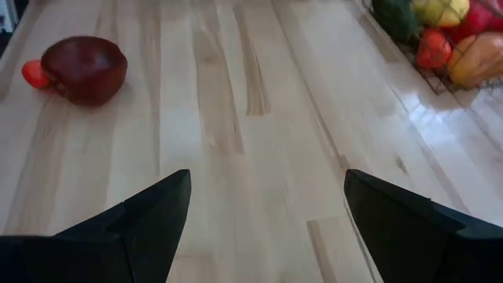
- Does reaching the small red tomato located at (32, 71) mean moving the hand left or right?
(a) left
(b) right
- (a)
- Determine the axial distance between the fingertips and the small red tomato located at (32, 71).
(a) 17.9 centimetres
(b) 9.0 centimetres
- (a)
- End effector frame, image vertical: up or down toward the small red tomato located at (32, 71)?
(a) up
(b) down
- (a)
